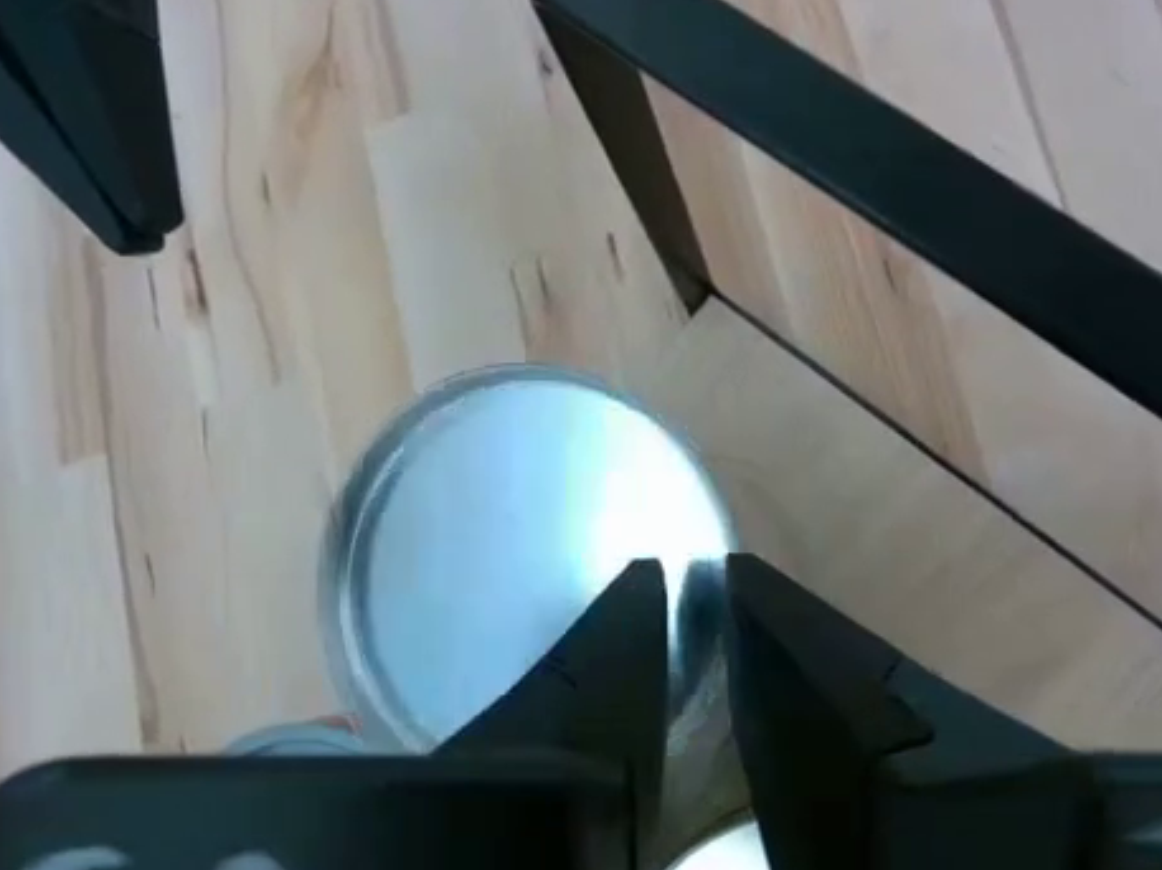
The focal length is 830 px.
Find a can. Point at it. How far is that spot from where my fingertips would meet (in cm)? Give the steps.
Where the fingertips would meet: at (690, 593), depth ≈ 11.0 cm
Can: at (523, 488), depth ≈ 12.9 cm
Ahead = object depth - fingertip depth = 12.9 - 11.0 = 1.9 cm
Right of the fingertips ≈ -2.4 cm
Down from the fingertips ≈ -1.3 cm
Total distance = √(ahead² + right² + down²) = √(1.9² + (-2.4)² + (-1.3)²) = 3.3 cm
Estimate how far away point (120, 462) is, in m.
0.317
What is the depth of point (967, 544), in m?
0.203
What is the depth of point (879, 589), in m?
0.206
